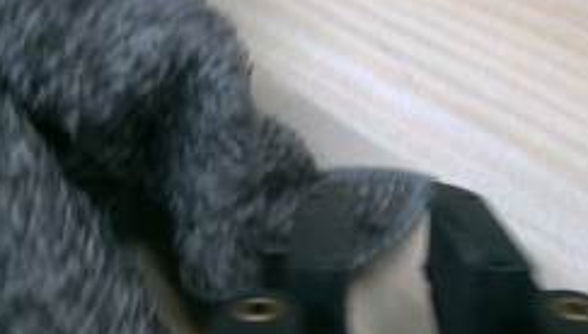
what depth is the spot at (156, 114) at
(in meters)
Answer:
Its depth is about 0.108 meters.
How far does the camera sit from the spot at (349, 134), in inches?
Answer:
Roughly 5.8 inches from the viewpoint.
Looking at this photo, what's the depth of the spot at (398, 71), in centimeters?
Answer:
Roughly 15.5 centimeters from the viewpoint.
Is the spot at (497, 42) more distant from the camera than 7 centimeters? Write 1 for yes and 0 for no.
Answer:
1
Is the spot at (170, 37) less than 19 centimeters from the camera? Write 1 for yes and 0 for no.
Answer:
1
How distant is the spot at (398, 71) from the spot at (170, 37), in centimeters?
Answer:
About 7.4 centimeters, straight-line.
